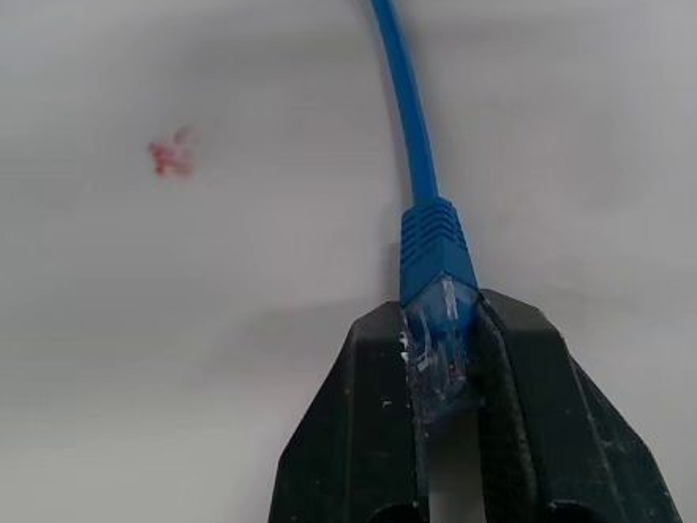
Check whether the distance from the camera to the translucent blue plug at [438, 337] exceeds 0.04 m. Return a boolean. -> true
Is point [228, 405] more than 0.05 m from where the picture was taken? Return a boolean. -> true
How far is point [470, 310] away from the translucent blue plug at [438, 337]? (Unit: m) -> 0.006 m
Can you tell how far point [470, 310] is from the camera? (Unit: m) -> 0.089 m
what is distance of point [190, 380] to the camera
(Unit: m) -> 0.106 m
